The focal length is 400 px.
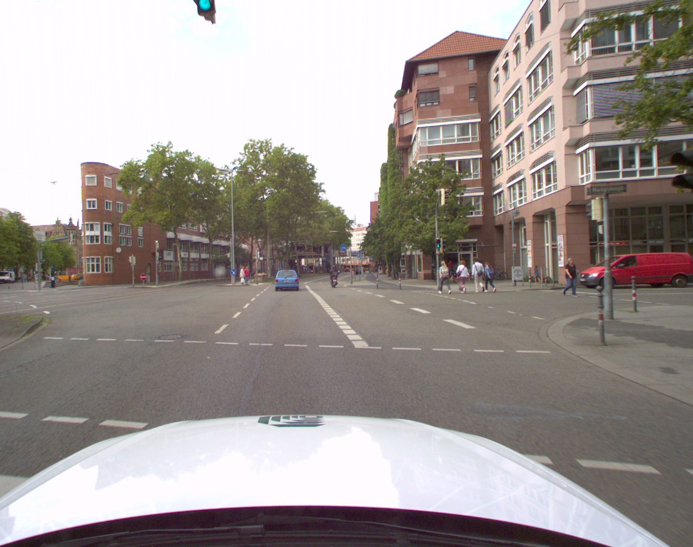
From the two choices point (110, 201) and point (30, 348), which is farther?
point (110, 201)

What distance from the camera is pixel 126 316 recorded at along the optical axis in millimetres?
11891

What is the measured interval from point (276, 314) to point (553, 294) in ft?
41.4

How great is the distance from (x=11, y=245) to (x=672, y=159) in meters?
78.7

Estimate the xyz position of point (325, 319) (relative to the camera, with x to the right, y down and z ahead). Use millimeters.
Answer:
(-673, 1271, 11234)

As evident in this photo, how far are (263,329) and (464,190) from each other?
34.0m

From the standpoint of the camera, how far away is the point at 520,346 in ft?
25.6

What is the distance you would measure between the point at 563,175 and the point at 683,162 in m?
23.9

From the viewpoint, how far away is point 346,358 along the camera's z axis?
657cm

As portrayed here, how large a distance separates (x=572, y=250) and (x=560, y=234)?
1565mm

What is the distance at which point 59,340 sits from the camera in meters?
7.84

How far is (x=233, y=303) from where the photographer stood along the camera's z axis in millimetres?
16256

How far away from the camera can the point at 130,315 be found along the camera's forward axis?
12.2m

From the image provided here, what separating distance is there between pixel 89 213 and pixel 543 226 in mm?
54553

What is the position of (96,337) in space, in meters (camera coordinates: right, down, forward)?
(-5.56, 1.42, 8.10)

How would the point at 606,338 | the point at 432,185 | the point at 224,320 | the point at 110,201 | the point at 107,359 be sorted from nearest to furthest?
the point at 107,359 < the point at 606,338 < the point at 224,320 < the point at 432,185 < the point at 110,201

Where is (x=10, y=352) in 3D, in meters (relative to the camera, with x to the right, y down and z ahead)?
(-6.27, 1.46, 6.55)

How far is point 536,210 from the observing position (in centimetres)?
3101

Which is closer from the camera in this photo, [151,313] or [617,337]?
[617,337]

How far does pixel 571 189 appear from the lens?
25835 mm

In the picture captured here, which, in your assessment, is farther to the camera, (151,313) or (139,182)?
(139,182)

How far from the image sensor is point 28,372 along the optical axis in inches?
209

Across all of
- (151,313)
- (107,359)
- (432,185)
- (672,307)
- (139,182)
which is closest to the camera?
(107,359)
